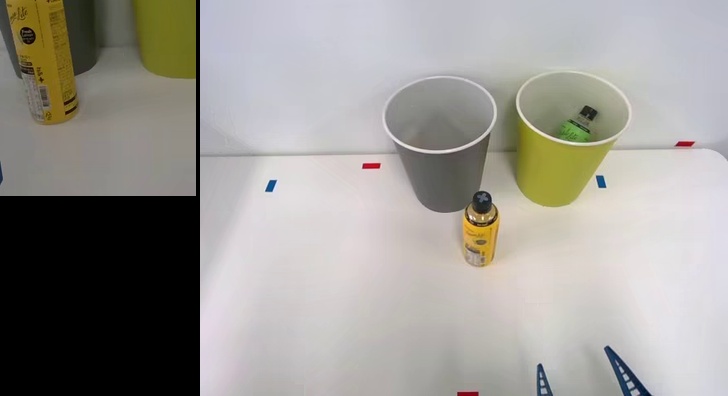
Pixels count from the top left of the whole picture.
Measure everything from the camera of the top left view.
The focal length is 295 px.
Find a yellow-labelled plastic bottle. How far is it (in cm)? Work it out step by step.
Location: (42, 52)
Endpoints: (13, 39), (67, 31)
Apparent size = √((67 - 13)² + (39 - 31)²) = 55 px
Real size ≈ 6.2 cm
Distance = focal length × real size / apparent size = 295 × 6.2 / 55 = 33.3 cm
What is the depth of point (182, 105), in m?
0.383
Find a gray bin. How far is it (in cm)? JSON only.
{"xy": [79, 0], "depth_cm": 46.8}
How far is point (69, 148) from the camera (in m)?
0.320
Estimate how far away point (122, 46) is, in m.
0.647
